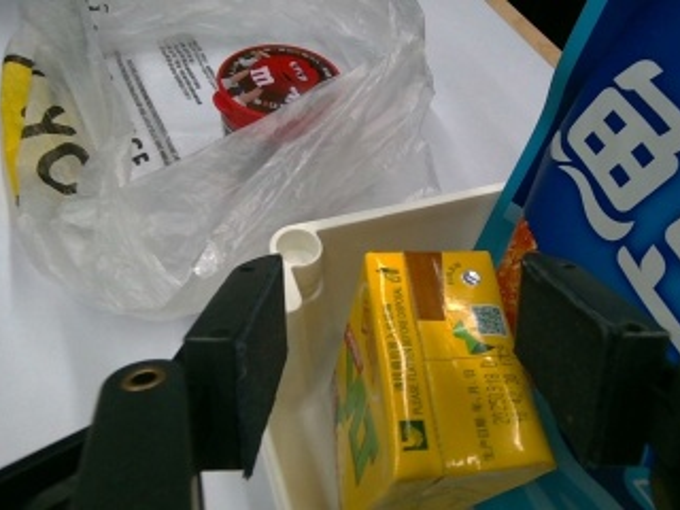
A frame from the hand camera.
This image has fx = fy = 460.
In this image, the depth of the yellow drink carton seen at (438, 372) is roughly 12 centimetres.
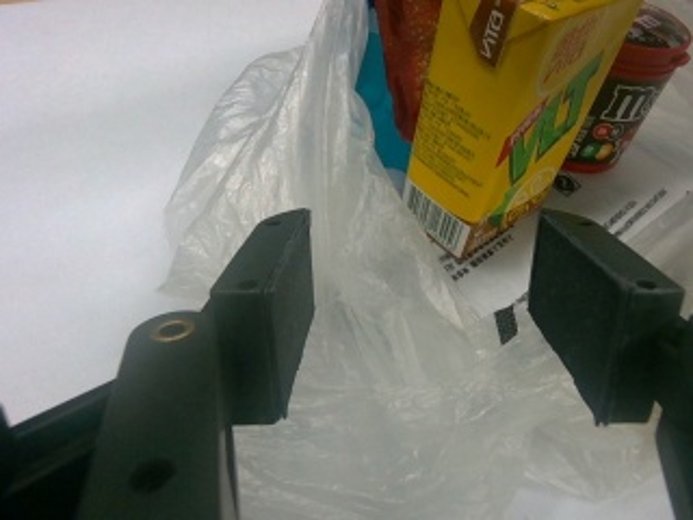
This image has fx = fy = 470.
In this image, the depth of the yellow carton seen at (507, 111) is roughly 15 centimetres.
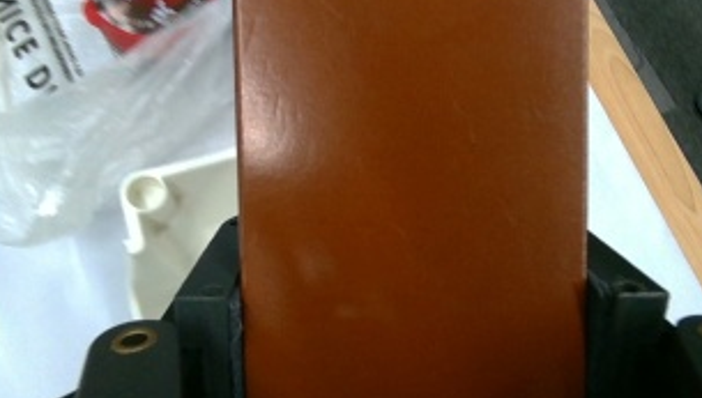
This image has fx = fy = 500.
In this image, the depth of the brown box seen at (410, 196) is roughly 7 centimetres.
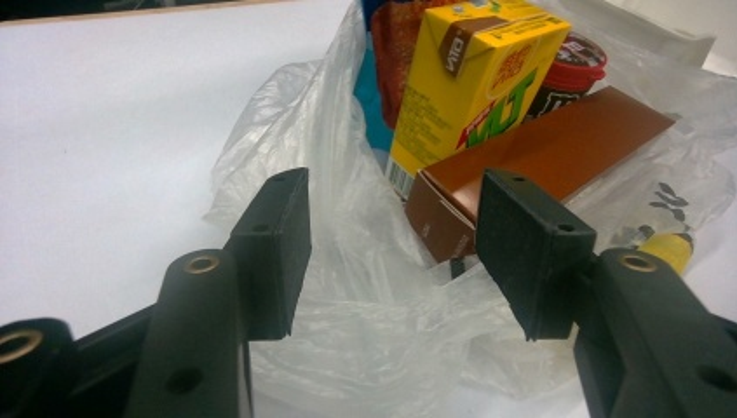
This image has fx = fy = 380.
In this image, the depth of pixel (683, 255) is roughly 21 centimetres.
